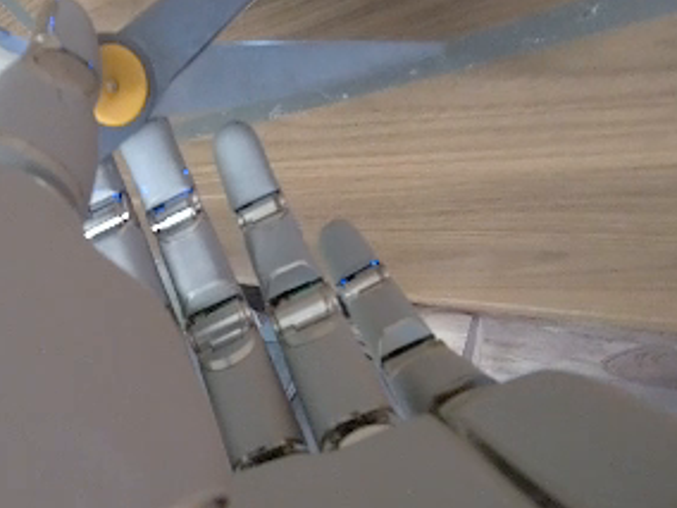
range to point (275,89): 0.146 m
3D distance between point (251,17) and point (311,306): 0.237 m
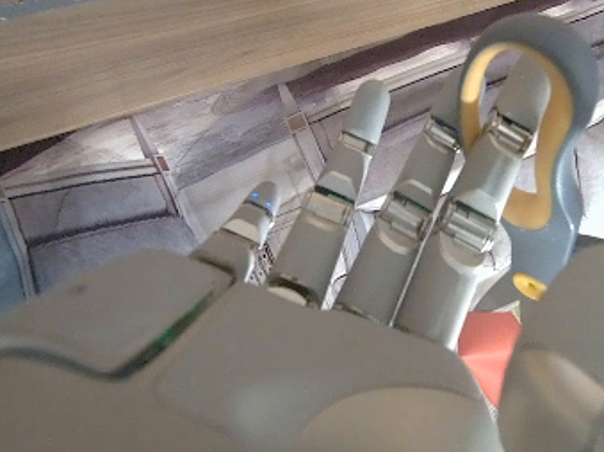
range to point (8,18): 0.317 m
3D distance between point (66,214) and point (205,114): 0.199 m
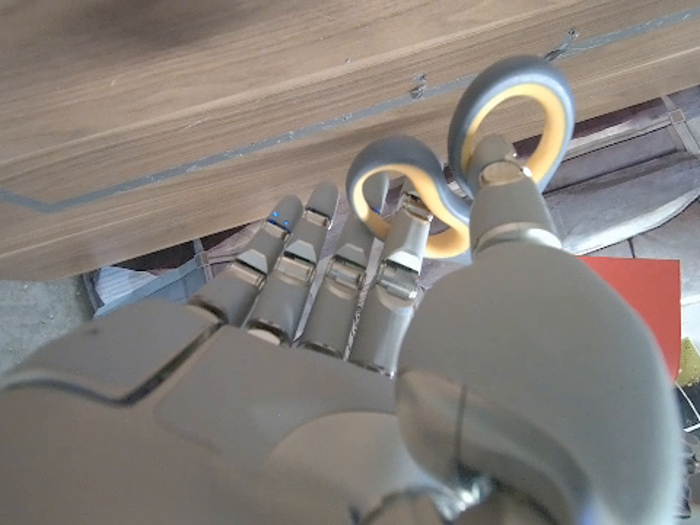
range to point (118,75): 0.226 m
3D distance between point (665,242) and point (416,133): 0.506 m
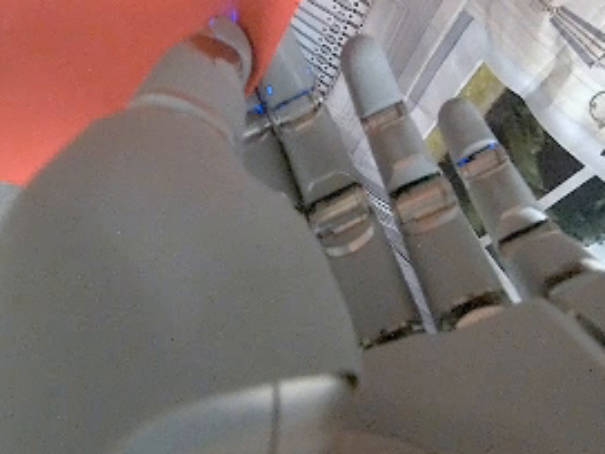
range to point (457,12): 0.425 m
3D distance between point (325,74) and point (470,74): 0.179 m
